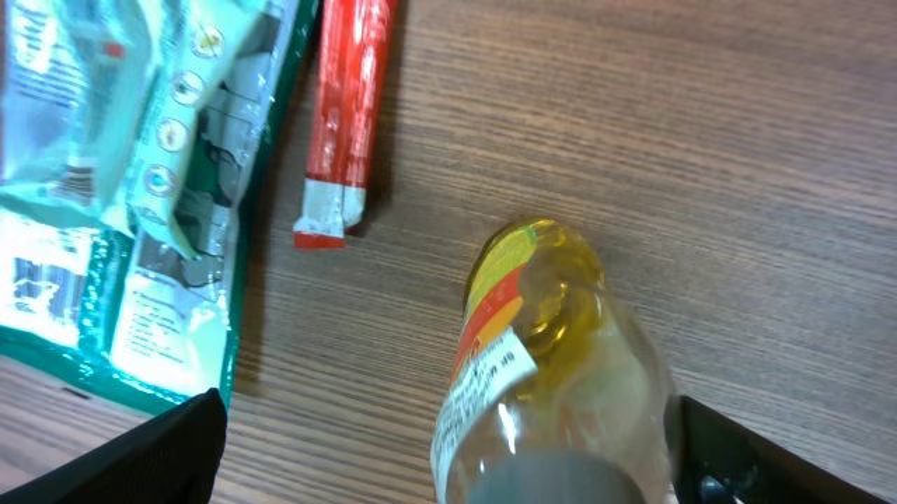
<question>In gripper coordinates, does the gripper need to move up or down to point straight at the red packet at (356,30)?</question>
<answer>up</answer>
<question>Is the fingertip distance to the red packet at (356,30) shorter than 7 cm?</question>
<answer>nope</answer>
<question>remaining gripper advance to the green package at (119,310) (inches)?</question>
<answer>4.8</answer>
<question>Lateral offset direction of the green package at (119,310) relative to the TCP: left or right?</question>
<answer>left</answer>
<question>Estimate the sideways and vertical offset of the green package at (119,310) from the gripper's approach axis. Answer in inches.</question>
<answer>6.5 left; 2.0 down</answer>
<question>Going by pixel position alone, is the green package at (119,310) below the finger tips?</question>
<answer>nope</answer>
